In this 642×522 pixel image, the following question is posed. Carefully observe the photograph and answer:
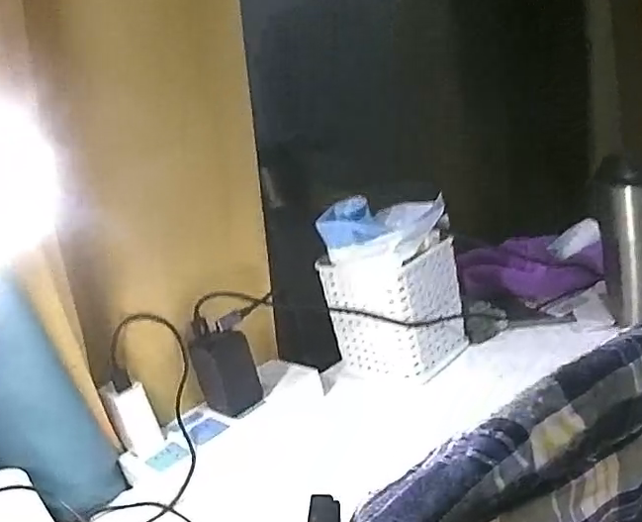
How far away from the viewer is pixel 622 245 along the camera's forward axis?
1.643ft

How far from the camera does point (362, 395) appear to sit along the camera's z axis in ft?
1.777

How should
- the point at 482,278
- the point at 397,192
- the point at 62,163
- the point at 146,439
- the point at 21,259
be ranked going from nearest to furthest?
the point at 21,259
the point at 62,163
the point at 146,439
the point at 397,192
the point at 482,278

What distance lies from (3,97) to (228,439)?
31.9 centimetres

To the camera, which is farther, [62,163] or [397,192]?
[397,192]

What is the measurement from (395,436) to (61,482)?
27.2 cm

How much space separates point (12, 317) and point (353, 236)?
27.5 cm

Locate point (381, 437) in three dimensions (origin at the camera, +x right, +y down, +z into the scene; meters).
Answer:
(0.049, 0.142, 0.476)

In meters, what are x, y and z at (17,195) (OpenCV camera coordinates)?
(-0.160, -0.039, 0.293)

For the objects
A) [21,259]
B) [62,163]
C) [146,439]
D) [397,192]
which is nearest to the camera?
[21,259]

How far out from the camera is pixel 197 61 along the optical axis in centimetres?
44.7

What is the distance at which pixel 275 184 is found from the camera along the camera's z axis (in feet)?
1.860

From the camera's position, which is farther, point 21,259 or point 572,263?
point 572,263

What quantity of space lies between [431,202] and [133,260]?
0.252m

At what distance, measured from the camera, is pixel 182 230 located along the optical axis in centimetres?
48.7

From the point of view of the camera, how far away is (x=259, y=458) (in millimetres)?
483

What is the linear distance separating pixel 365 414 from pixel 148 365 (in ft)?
0.629

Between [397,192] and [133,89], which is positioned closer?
[133,89]

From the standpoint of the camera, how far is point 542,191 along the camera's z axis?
0.829 m

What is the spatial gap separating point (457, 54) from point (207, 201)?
41.6 cm

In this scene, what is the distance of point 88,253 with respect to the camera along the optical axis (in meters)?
0.452

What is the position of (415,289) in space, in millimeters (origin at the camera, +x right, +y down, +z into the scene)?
(81, 24, 518)

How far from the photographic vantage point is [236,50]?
46.1 centimetres
